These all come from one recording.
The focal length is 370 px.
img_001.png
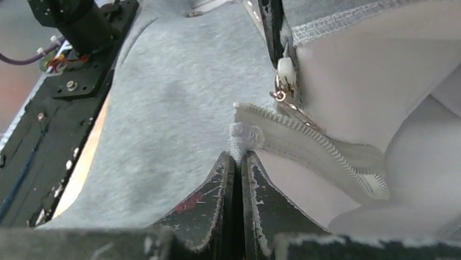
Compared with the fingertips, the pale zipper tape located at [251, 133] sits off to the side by 4 millimetres to the right.
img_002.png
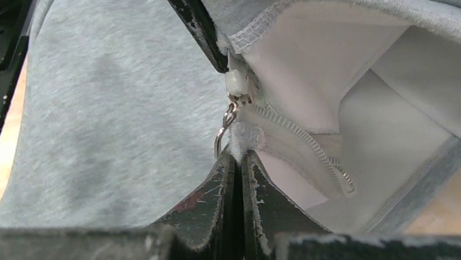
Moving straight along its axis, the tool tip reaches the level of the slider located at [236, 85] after 12 millimetres.
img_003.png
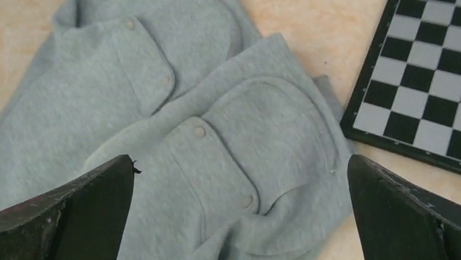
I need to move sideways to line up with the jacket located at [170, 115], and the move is 103 millimetres to the left.
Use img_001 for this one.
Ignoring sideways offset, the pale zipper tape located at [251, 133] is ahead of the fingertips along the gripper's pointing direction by 6 millimetres.
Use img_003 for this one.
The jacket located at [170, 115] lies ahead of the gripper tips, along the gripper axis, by 233 millimetres.
